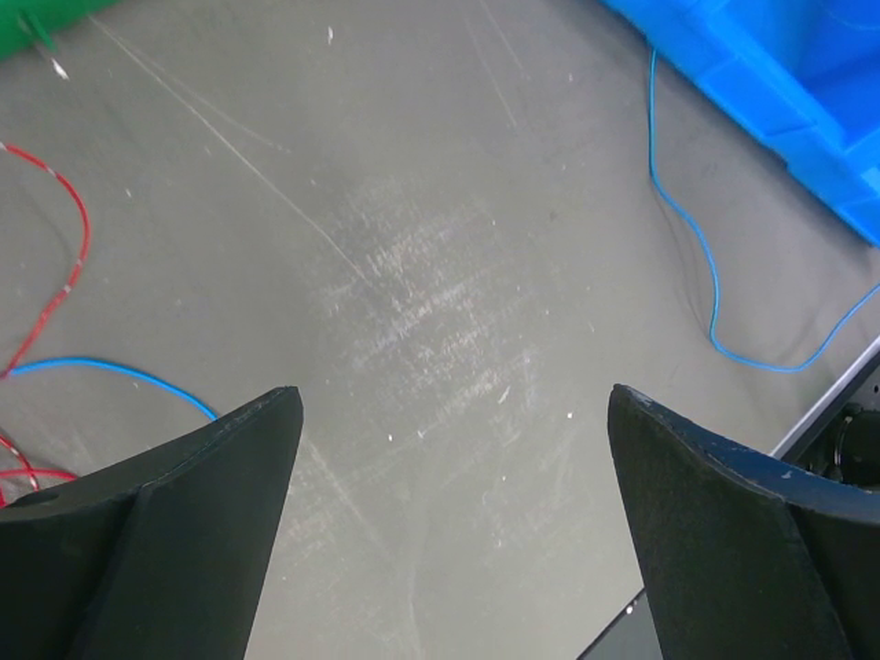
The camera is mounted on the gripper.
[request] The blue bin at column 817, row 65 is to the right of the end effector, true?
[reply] Yes
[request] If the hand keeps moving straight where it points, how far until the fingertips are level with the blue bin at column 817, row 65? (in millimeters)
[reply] The gripper's remaining advance to be level with the blue bin at column 817, row 65 is 306 mm.
